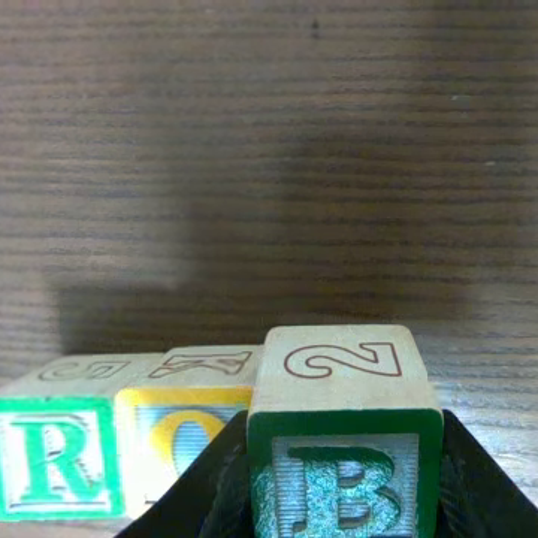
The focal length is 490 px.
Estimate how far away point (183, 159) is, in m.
0.122
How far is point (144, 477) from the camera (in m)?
0.101
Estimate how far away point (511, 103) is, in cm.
11.7
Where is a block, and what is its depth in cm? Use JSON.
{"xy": [347, 426], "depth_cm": 7.3}
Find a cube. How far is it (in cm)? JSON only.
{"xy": [48, 432], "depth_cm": 10.0}
